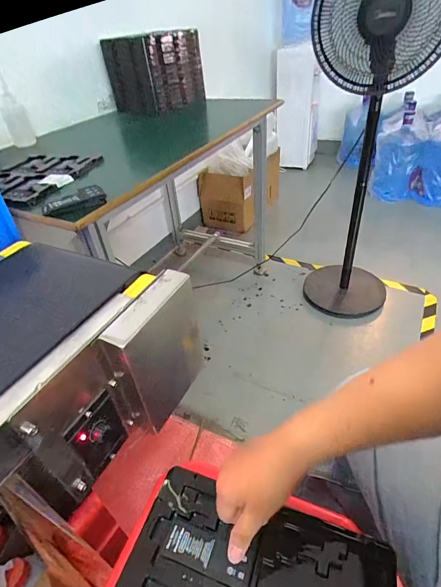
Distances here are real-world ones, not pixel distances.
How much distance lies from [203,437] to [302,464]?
2.569ft

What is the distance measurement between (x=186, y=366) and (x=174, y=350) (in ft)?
0.26

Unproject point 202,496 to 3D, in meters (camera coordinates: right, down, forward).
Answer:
(-0.023, 0.256, 0.434)

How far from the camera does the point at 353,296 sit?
142.9cm

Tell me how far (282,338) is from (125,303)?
42.66 inches

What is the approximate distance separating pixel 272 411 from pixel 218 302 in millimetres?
543

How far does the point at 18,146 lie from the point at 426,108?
2.06 meters

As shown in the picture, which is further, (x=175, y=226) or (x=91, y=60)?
(x=175, y=226)

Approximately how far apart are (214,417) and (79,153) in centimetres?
114.7

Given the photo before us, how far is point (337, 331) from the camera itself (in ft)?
4.49

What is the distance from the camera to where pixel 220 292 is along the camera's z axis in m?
1.53

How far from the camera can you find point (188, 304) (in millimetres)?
1423

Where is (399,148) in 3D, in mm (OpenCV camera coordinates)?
(940, -765, 1810)

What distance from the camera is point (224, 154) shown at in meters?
1.75

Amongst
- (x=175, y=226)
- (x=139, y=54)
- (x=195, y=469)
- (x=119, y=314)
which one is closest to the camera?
(x=119, y=314)

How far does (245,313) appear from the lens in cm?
146.6

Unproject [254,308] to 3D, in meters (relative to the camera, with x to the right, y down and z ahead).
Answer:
(0.149, 0.064, 1.489)

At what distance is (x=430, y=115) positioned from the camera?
2.02 meters

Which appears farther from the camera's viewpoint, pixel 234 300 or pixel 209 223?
pixel 209 223

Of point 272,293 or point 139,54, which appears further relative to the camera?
point 272,293

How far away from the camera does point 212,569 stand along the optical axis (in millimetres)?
377

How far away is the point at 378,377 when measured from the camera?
1.051 feet

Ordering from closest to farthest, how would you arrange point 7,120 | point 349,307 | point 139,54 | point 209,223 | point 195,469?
1. point 195,469
2. point 7,120
3. point 139,54
4. point 349,307
5. point 209,223
